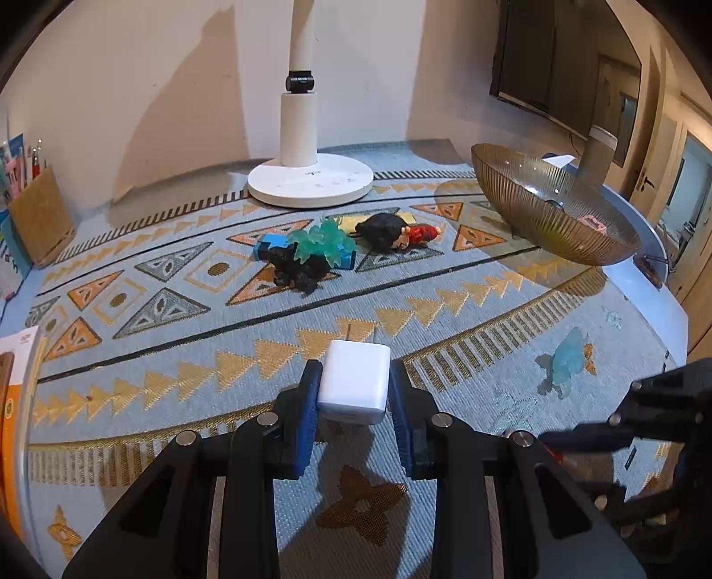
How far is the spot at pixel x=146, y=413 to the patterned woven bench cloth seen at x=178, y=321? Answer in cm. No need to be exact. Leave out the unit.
7
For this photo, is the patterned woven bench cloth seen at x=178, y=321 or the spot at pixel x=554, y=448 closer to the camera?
spot at pixel x=554, y=448
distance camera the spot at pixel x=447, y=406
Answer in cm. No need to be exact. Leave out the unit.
14
